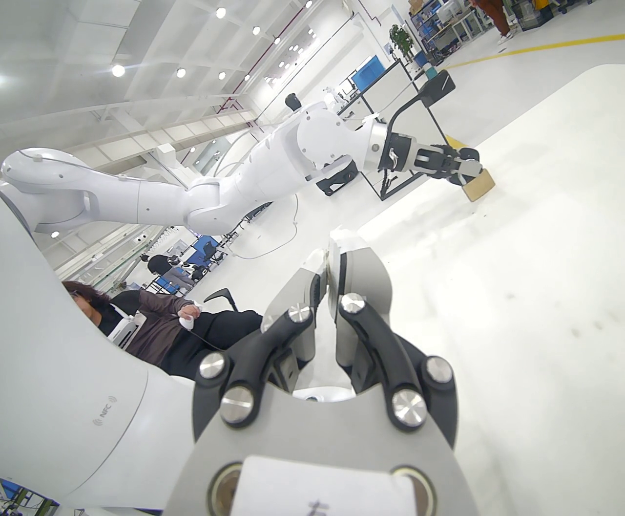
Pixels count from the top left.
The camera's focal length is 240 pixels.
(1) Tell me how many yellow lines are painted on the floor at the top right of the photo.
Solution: There is one yellow line.
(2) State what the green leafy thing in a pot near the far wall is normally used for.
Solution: Decorating a room
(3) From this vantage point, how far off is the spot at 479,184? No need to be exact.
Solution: Approx. 37 centimetres
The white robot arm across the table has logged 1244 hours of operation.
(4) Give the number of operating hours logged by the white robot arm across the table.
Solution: 1244 hours
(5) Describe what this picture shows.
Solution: A gripper in the foreground faces a white table where a white robot arm holds a small tan block, with a seated person and desks in a large bright workspace behind.
